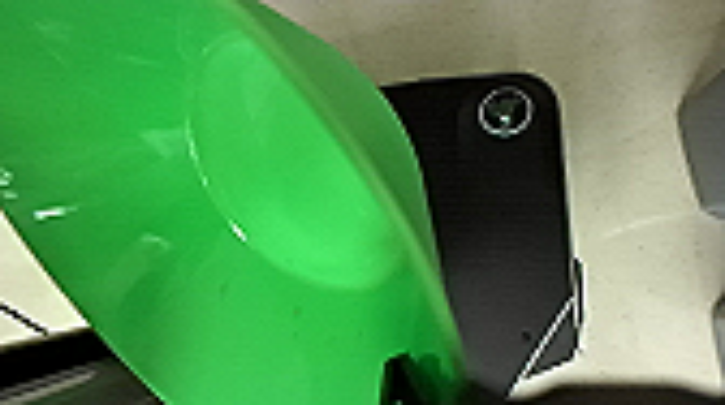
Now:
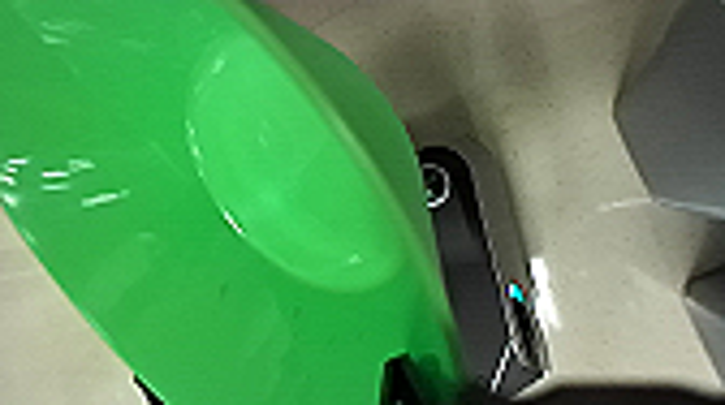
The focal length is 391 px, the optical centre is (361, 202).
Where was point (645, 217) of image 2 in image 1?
[690, 226]
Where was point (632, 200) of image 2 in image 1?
[678, 205]
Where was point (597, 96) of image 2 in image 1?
[665, 92]
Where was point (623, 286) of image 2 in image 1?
[649, 294]
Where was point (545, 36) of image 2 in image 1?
[622, 19]
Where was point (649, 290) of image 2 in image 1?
[676, 303]
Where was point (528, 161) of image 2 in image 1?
[576, 144]
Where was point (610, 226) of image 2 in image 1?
[649, 228]
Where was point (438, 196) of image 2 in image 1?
[514, 123]
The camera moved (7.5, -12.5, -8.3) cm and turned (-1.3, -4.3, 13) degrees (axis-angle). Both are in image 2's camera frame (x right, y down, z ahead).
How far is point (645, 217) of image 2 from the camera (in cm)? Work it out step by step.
Match in image 1: (690, 226)
Lens distortion: small
Corrected for the turn = (690, 226) rotated by (1.3, 4.3, -13) degrees = (739, 135)
Shift in x = 739 - 645 = 94 px
Pixels from centre = 739 - 361 = 378 px
Depth = (focal length × move right - pixels from centre × move ahead) / shift = (391 × 7.5 - 378 × (-8.3)) / 94 = (2932.5 - (-3137.4)) / 94 = 6069.9 / 94 = 64.6 cm
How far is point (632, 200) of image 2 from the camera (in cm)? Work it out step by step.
Match in image 1: (678, 205)
Lens distortion: small
Corrected for the turn = (678, 205) rotated by (1.3, 4.3, -13) degrees = (721, 116)
Shift in x = 721 - 632 = 89 px
Pixels from centre = 721 - 361 = 360 px
Depth = (focal length × move right - pixels from centre × move ahead) / shift = (391 × 7.5 - 360 × (-8.3)) / 89 = (2932.5 - (-2988)) / 89 = 5920.5 / 89 = 66.5 cm
